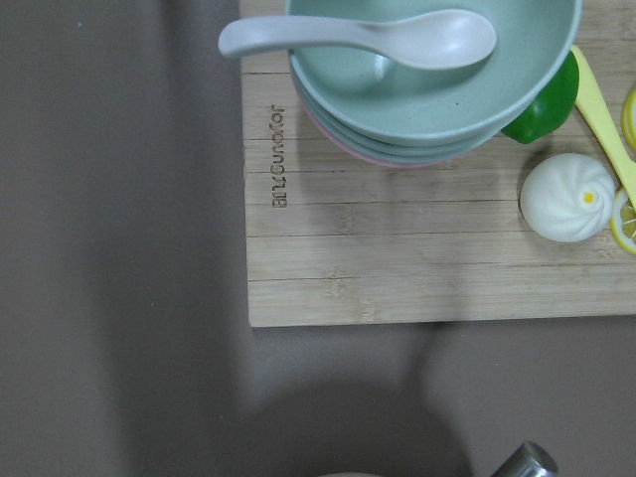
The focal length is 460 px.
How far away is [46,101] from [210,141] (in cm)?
11.7

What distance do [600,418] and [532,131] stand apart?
8.77 inches

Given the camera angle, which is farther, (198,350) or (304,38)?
(198,350)

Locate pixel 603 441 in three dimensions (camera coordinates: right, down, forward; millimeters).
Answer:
(213, 153, 342)

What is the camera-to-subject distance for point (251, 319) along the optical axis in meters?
0.32

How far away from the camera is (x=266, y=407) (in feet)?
1.10

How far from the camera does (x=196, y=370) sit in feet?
1.09

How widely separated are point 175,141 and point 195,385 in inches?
6.89

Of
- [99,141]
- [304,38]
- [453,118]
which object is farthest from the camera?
[99,141]

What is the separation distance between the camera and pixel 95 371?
1.081ft

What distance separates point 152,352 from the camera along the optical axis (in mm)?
330

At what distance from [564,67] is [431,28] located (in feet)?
0.29

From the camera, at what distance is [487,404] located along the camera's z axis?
338 mm

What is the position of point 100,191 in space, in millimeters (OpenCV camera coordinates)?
(-154, -32, 324)

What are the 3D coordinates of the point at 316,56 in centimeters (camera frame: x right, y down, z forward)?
(-0.1, -9.4, 23.9)

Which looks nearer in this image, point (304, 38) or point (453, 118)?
point (304, 38)

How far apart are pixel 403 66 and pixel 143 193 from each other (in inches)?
7.69

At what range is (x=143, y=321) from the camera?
0.33 metres

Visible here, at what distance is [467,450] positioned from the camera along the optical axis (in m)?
0.34

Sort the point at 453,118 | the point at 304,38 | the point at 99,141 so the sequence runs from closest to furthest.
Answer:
1. the point at 304,38
2. the point at 453,118
3. the point at 99,141

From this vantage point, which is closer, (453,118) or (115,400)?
(453,118)

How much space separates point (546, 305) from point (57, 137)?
1.201 feet

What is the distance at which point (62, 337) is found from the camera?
328 mm
